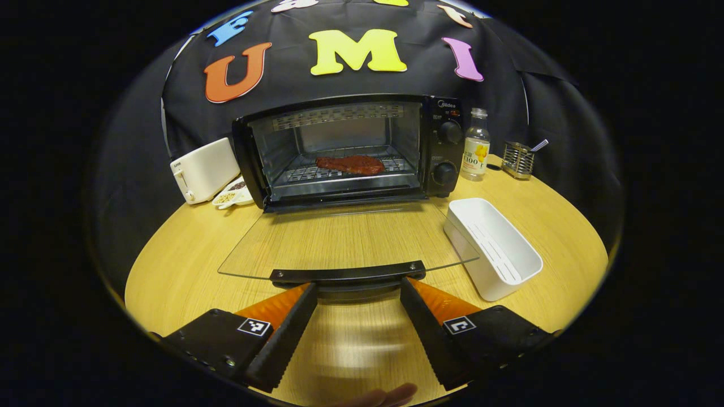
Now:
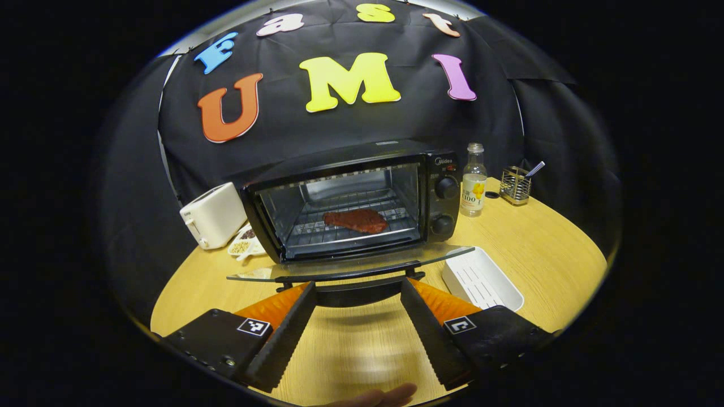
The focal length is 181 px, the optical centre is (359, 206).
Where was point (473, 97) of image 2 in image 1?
[480, 78]
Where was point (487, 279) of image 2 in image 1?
[495, 239]
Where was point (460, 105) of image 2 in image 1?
[467, 85]
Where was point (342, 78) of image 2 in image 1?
[350, 48]
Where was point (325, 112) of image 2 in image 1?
[330, 76]
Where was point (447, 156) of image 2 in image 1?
[450, 101]
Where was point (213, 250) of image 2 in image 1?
[198, 204]
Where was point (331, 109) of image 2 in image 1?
[336, 73]
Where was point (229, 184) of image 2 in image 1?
[224, 139]
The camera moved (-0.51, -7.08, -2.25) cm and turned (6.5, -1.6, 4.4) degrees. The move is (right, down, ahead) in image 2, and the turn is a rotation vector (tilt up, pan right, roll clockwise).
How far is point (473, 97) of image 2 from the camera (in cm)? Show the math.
Same point in image 1: (480, 78)
Lens distortion: too large to triangulate
Depth by eye ~ 49.0 cm
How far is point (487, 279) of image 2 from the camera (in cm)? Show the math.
Same point in image 1: (495, 239)
Lens distortion: too large to triangulate
Depth by eye ~ 19.4 cm
